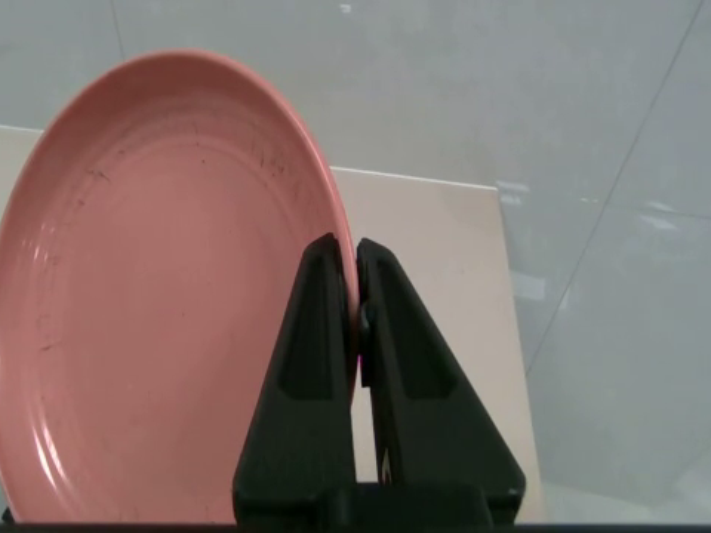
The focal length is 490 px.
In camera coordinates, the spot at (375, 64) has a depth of 705 mm.
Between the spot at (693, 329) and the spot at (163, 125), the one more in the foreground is the spot at (163, 125).
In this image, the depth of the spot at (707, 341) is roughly 920 mm.
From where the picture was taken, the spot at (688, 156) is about 722 mm away.
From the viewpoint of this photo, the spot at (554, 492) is 1204 mm away.
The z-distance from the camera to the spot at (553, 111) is 711 mm.
